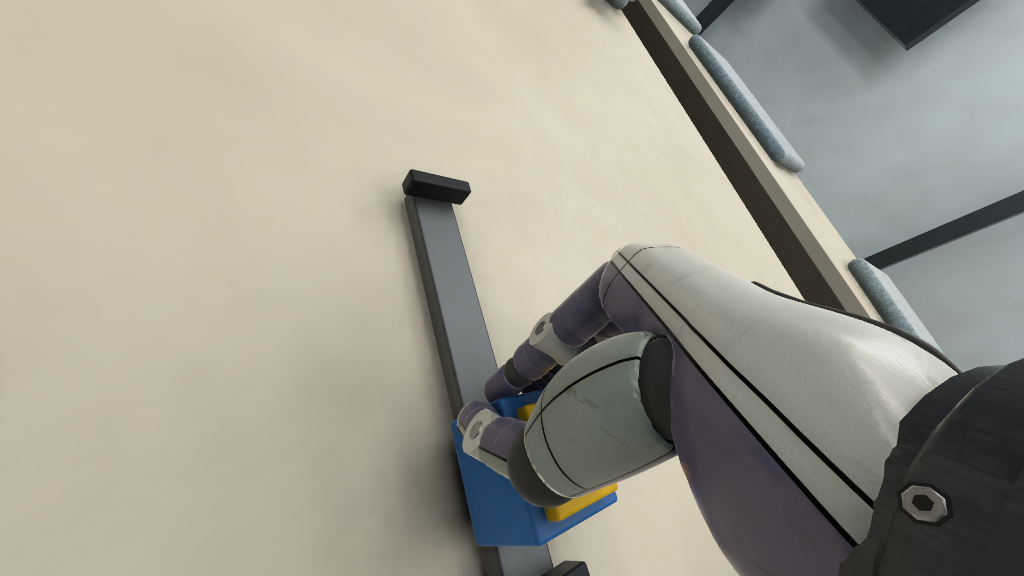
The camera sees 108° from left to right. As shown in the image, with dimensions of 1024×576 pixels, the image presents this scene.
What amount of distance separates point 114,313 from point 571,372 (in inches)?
6.97

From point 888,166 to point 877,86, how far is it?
1.903 feet

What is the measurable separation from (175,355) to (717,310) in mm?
192

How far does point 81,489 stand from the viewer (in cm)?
12.1

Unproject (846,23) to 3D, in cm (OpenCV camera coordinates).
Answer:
(246.7, -195.1, 277.5)

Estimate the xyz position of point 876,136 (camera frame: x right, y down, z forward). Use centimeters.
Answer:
(256.0, -106.4, 264.3)

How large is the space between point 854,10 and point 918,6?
1.603 feet

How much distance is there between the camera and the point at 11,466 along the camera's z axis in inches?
4.54

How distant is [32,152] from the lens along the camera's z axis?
154 mm

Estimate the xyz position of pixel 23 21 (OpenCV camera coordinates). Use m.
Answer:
(-0.227, -0.124, 0.175)

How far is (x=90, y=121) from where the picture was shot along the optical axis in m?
0.172

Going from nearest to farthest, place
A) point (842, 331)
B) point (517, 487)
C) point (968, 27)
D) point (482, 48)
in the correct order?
1. point (842, 331)
2. point (517, 487)
3. point (482, 48)
4. point (968, 27)

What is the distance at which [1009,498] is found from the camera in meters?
0.031

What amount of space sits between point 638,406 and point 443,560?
14.8 cm

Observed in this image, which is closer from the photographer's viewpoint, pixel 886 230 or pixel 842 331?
pixel 842 331

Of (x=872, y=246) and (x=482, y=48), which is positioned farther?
(x=872, y=246)

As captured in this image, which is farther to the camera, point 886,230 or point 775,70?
point 775,70

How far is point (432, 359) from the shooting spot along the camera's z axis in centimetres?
21.5

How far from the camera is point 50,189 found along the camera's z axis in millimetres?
152

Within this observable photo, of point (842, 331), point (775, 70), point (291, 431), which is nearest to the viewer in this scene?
point (842, 331)

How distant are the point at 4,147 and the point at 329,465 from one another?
181 millimetres

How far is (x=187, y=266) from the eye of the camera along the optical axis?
16.7 cm

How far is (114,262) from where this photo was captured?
15.3cm
